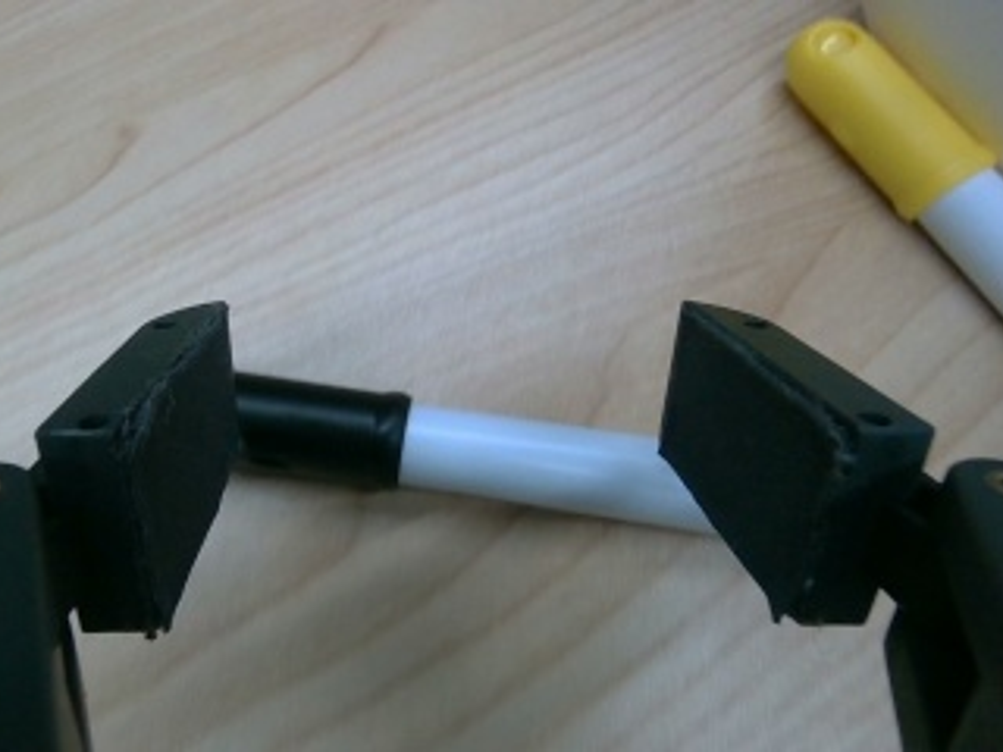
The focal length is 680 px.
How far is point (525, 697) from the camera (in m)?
0.114
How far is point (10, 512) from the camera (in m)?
0.067
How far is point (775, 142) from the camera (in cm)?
15.1
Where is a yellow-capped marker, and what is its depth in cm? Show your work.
Position in the image: (891, 126)
Endpoints: (799, 37), (947, 186)
Apparent size = √((947 − 799)² + (186 − 37)²) = 210 px
True size ≈ 4.4 cm
Depth = focal length × true size / apparent size = 680 × 4.4 / 210 = 14.2 cm
